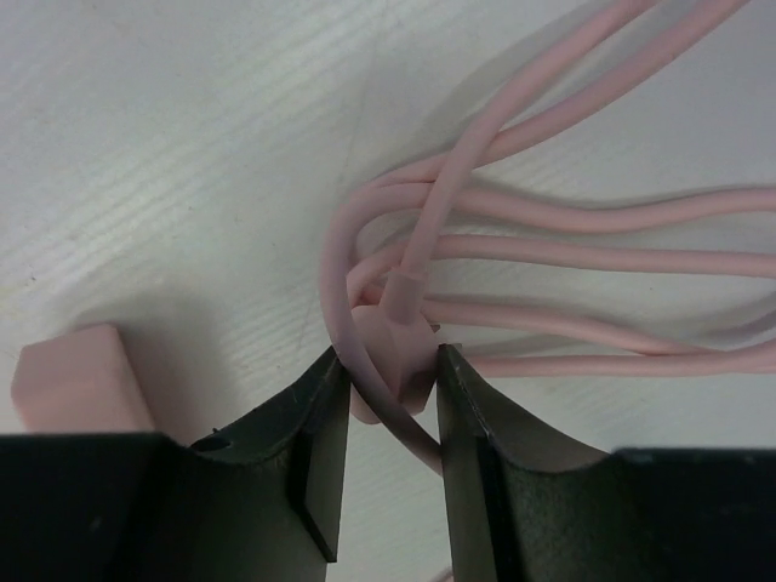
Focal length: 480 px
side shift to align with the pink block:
Left 10.1 centimeters
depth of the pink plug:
14.1 centimeters
